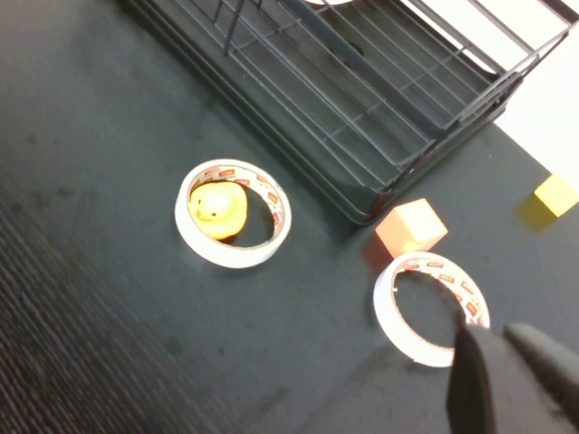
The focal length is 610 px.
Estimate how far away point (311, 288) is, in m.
0.48
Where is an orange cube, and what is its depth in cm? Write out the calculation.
Position in the image: (412, 227)
Edge pixels: (386, 246), (434, 212)
Size in pixels = √((434 - 386)² + (246 - 212)²) = 59 px
Physical size ≈ 5.0 cm
Depth = focal length × physical size / size in pixels = 610 × 5.0 / 59 = 51.7 cm
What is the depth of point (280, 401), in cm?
42.5
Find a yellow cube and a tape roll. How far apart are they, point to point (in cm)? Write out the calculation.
Yellow cube: pixel (555, 193), depth ≈ 62.7 cm
Tape roll: pixel (220, 253), depth ≈ 46.3 cm
Offset in the image plane ≈ 33.6 cm
Depth offset = 62.7 - 46.3 = 16.4 cm
Straight-line distance = √(offset in the image plane² + depth offset²) = √(33.6² + 16.4²) = 37.4 cm
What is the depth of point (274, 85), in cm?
57.7
